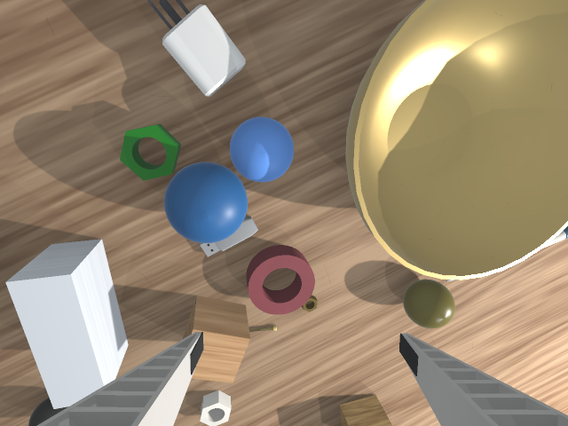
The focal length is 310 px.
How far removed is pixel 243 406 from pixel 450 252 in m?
0.241

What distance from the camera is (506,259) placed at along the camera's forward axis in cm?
22.4

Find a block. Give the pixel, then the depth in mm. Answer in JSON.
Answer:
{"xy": [219, 337], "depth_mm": 223}

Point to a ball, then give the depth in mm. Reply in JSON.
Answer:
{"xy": [205, 202], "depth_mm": 180}

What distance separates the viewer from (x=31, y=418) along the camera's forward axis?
236 mm

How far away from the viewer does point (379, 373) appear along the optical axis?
32.7 cm

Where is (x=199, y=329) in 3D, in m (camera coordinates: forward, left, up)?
(0.219, 0.060, -0.082)

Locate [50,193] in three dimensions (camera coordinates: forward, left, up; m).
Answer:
(0.210, 0.158, 0.013)

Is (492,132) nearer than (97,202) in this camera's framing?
No

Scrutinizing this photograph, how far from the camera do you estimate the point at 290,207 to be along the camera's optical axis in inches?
9.75

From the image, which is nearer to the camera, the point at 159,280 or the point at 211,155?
the point at 211,155

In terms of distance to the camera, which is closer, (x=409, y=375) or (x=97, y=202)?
(x=97, y=202)

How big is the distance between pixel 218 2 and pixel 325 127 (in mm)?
106

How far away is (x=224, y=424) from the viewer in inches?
12.09

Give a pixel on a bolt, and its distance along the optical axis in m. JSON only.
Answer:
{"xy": [264, 329], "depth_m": 0.276}

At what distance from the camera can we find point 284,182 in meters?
0.240

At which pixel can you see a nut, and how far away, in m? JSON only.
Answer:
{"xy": [311, 305], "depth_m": 0.278}

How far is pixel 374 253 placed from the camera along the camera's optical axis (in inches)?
10.93

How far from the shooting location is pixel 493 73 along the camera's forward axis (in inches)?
9.14

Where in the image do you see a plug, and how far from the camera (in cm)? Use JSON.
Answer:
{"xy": [233, 240], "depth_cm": 23.9}

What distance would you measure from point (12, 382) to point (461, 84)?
425mm

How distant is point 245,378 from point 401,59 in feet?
0.977
